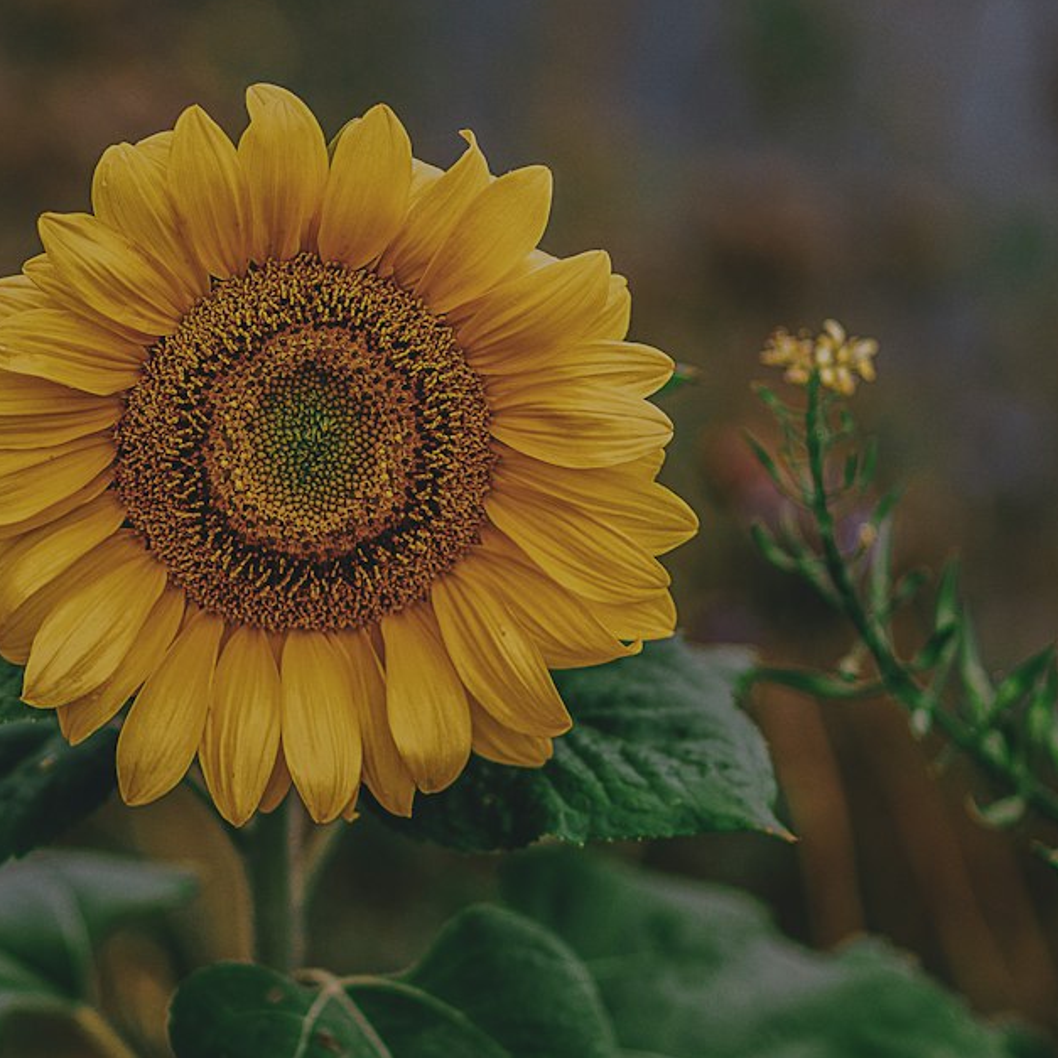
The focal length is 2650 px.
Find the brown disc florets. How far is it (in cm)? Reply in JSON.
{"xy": [307, 449], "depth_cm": 51.8}
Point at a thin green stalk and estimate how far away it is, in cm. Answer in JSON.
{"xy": [896, 665], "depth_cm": 54.3}
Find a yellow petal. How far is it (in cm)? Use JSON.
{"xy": [5, 490], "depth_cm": 50.1}
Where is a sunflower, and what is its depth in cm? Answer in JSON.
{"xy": [304, 464], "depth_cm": 52.2}
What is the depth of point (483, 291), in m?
0.505
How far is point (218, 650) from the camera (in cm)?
51.3
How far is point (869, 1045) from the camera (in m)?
0.605
